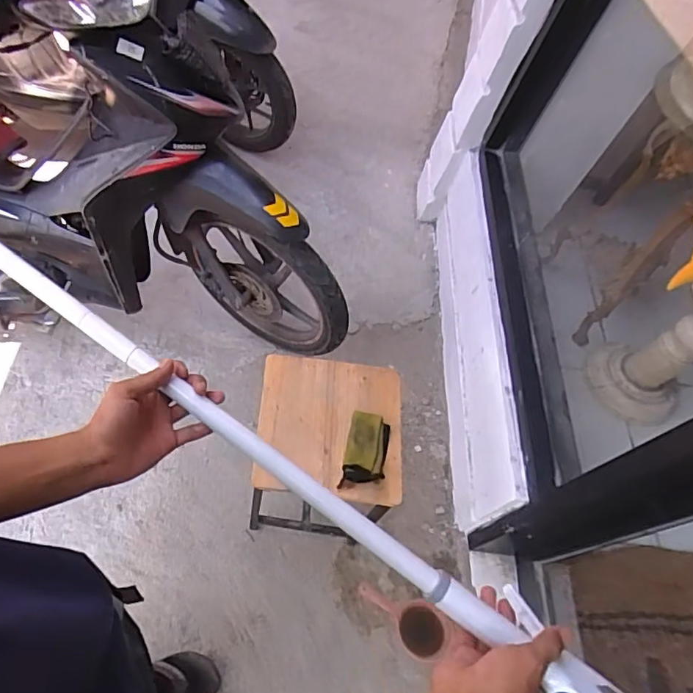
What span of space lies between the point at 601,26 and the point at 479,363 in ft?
2.95

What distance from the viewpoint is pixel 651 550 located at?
61.23 inches

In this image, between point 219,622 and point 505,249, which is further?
point 505,249

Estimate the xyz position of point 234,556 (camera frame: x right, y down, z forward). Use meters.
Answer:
(-0.286, 0.522, 1.329)

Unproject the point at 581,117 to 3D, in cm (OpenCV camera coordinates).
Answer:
(67.9, -68.9, 176.1)

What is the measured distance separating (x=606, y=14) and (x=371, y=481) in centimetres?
126.8

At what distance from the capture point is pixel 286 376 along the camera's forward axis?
3.736 ft

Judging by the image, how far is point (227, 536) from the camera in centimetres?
135.0

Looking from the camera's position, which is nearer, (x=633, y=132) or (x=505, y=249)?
(x=505, y=249)

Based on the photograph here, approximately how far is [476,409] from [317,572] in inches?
22.75

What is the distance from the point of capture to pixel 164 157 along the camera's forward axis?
3.480 feet

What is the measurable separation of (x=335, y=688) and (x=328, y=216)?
1.43 meters

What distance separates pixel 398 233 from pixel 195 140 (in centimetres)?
100.8

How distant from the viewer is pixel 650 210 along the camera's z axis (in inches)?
65.01

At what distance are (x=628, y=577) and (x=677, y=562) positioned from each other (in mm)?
155

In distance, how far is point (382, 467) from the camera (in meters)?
1.07

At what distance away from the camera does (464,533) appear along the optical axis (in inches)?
57.08

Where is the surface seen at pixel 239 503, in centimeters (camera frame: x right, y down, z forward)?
(-28.6, 40.7, 138.9)

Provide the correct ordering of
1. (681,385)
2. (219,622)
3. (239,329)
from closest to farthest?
(219,622), (239,329), (681,385)

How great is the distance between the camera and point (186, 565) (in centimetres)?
130.1

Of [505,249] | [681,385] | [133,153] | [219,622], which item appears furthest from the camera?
[681,385]

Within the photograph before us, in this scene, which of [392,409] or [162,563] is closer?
[392,409]

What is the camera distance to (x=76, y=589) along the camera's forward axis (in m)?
0.37
